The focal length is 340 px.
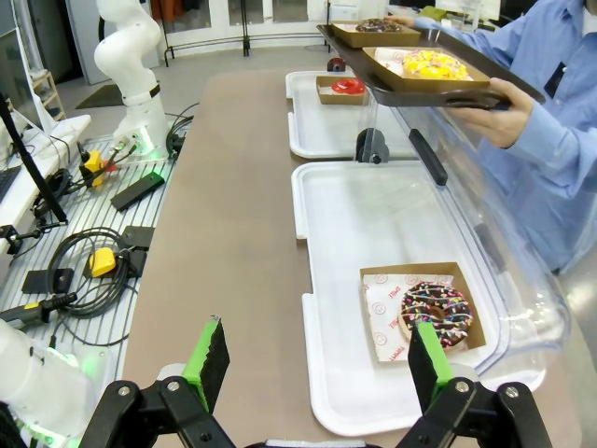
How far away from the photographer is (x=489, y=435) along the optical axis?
0.081 metres

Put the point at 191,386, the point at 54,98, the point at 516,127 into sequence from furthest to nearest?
the point at 54,98, the point at 516,127, the point at 191,386

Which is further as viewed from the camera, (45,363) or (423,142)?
(45,363)

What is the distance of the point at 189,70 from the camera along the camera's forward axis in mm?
3450

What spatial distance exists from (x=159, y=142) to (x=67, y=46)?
4.510 metres

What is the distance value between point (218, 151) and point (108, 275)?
359mm

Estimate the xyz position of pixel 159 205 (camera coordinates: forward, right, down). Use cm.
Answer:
(80.3, -35.3, -6.5)

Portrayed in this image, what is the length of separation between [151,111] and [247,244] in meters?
0.627

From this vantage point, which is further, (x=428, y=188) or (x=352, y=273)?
(x=428, y=188)

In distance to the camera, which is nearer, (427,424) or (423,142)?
(427,424)

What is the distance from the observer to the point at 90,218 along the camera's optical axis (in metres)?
0.776

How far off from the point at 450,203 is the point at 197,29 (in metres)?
4.438

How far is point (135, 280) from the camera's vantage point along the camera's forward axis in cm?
64.4

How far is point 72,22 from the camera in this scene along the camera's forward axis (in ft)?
9.523

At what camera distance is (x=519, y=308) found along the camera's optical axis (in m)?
0.223

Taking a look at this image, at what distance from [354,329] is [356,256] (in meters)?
0.119

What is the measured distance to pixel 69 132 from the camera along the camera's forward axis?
3.235ft

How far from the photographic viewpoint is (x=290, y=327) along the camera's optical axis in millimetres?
420

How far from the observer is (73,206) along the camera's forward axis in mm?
812

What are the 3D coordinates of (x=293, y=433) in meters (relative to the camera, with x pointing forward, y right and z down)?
(0.328, -0.006, 0.223)

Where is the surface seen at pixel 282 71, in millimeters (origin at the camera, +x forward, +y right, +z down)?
(1008, -54, -516)

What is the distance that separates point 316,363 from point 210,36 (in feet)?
14.562

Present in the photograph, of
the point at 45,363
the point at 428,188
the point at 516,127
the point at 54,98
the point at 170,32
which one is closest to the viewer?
the point at 516,127
